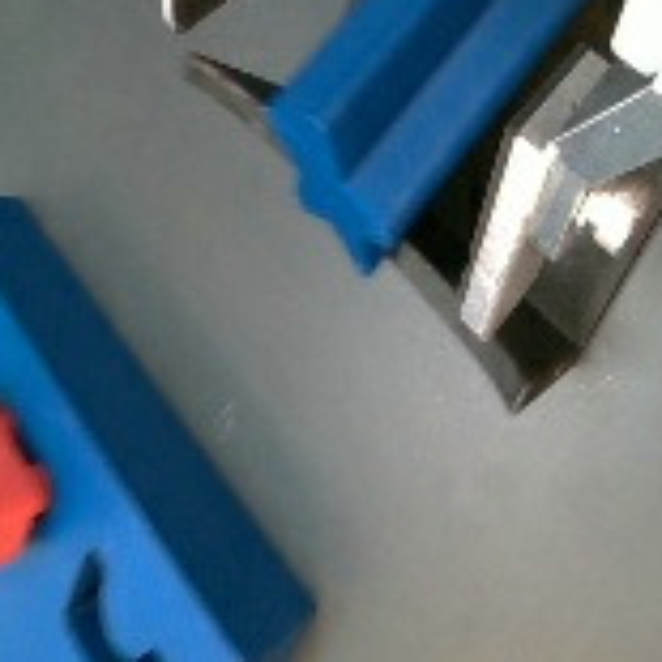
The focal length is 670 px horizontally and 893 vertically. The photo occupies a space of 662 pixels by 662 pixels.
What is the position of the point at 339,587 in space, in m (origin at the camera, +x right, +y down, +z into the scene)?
(0.003, 0.074, 0.267)

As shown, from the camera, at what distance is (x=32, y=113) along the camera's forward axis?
343 mm

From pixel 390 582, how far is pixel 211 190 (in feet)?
0.46

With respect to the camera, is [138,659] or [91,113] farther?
[91,113]

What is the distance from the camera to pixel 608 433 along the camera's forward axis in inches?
8.52

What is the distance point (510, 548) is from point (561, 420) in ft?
0.12

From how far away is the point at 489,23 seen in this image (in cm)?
16.9

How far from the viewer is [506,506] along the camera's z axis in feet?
0.77

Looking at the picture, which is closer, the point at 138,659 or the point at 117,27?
the point at 138,659

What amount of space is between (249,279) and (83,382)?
0.256 ft

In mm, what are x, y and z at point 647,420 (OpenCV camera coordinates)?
(96, 20, 211)

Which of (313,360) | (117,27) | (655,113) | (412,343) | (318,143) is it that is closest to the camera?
(655,113)

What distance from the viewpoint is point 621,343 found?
0.21m

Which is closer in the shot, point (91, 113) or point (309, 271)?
point (309, 271)

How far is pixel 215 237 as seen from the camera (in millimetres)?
287

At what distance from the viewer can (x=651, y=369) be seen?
209 millimetres

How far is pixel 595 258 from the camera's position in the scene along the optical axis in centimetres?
20.8

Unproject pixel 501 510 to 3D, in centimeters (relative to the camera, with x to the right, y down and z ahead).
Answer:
(5.7, 4.5, 23.4)

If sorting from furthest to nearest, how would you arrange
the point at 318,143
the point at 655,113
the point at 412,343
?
the point at 412,343 → the point at 318,143 → the point at 655,113

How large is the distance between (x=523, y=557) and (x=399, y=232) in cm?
11.5

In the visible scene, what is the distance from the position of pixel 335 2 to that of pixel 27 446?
0.626ft

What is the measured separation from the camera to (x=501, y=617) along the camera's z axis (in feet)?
0.78
